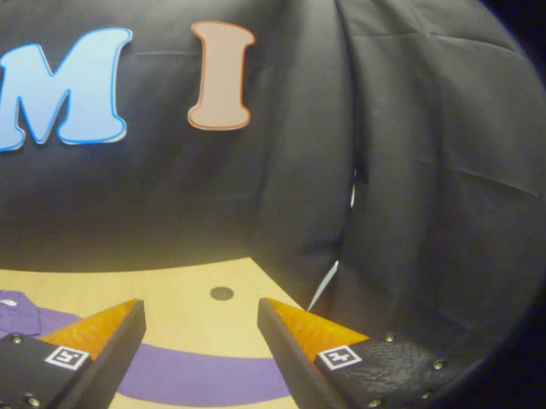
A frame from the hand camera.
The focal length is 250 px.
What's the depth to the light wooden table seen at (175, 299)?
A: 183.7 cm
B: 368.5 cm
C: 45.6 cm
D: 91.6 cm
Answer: C: 45.6 cm
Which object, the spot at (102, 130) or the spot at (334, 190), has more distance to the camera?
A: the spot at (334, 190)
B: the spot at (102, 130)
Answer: A: the spot at (334, 190)
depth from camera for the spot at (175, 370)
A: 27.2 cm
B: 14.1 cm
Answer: A: 27.2 cm
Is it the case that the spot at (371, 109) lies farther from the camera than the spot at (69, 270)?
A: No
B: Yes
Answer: B: Yes
